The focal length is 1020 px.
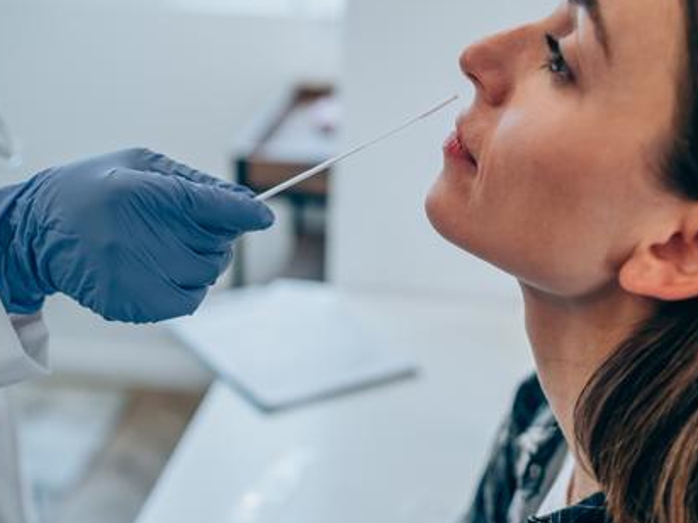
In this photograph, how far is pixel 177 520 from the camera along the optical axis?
1176mm

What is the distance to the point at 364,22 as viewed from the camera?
1.60m

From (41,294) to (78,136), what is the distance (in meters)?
1.76

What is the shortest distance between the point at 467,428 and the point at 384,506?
0.21m

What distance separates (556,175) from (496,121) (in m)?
0.09

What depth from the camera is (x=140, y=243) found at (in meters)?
0.86

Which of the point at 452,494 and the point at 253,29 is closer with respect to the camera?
the point at 452,494

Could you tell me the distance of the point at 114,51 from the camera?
2538 mm

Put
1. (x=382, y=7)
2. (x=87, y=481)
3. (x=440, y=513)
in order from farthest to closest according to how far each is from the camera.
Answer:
(x=87, y=481), (x=382, y=7), (x=440, y=513)

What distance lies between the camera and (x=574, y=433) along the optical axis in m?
0.93

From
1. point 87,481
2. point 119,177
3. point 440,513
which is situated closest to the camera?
point 119,177

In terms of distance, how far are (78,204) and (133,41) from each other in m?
1.77

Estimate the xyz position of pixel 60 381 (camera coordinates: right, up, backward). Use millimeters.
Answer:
(-759, -315, -2755)

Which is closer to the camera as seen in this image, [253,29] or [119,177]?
[119,177]

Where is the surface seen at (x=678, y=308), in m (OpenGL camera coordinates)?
(0.28, -0.04, -0.86)

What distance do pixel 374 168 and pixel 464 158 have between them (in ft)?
2.49

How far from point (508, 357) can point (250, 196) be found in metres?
0.77

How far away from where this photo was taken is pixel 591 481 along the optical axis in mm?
1013

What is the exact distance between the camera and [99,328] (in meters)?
2.69

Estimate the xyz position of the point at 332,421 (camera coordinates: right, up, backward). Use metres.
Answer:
(-0.02, -0.22, -1.38)

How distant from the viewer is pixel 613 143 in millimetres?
826

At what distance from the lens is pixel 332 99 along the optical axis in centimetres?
245

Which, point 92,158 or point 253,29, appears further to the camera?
point 253,29
